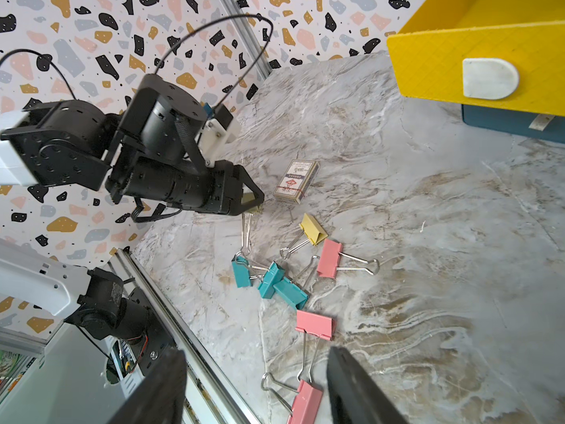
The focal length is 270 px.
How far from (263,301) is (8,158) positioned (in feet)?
1.145

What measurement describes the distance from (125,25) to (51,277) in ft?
1.935

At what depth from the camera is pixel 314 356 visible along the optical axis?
0.345m

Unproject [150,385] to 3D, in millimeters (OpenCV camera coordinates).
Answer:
(-37, 45, 71)

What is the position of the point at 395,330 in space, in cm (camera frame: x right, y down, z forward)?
(12.7, 12.7, 32.2)

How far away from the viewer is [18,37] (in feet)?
1.642

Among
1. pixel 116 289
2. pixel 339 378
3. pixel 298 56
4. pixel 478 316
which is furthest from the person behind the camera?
pixel 298 56

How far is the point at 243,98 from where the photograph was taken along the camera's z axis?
908mm

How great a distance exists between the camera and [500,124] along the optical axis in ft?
1.275

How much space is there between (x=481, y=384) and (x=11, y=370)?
102.3 cm

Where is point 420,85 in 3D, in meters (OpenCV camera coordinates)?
(0.138, -0.120, 0.283)

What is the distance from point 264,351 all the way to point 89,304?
0.934 ft

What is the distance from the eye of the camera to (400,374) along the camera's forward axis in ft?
0.979

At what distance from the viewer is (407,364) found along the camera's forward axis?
0.300 m

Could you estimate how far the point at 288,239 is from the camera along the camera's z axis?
1.530 feet

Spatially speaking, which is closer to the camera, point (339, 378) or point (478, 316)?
point (339, 378)

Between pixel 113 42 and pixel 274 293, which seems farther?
pixel 113 42

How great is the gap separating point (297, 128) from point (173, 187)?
399 mm

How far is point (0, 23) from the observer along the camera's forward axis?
47.8 cm

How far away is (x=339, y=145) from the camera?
21.11 inches

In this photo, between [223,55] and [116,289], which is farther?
[223,55]

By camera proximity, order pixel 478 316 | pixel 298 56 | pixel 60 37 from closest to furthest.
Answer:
pixel 478 316 → pixel 60 37 → pixel 298 56

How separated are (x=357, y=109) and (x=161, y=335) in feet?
1.847
